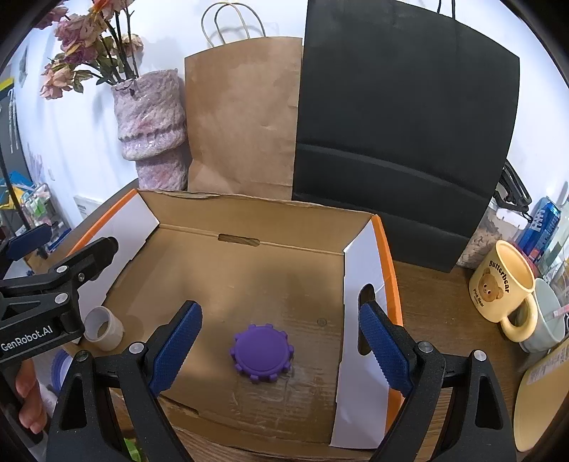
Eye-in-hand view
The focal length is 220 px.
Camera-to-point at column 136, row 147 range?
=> 27.4 cm
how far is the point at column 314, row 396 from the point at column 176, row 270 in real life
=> 20.5 cm
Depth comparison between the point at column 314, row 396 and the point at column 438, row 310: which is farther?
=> the point at column 438, row 310
